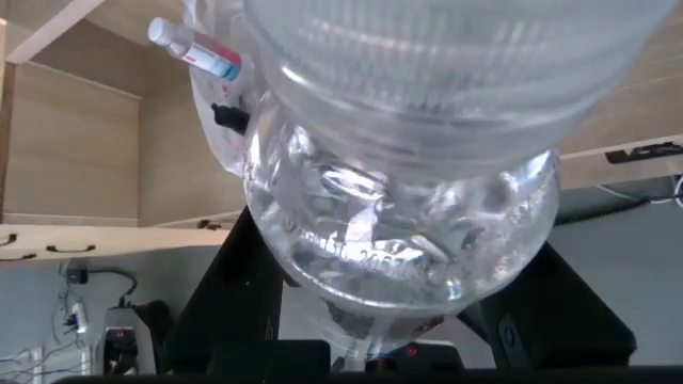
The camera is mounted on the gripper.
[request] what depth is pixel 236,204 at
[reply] 66.3 centimetres
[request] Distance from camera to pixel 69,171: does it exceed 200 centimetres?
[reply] no
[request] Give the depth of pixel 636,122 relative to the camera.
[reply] 38.5 centimetres
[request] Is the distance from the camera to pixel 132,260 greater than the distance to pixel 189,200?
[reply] yes
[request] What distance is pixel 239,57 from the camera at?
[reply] 63.7 centimetres
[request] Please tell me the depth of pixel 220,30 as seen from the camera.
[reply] 59.8 centimetres
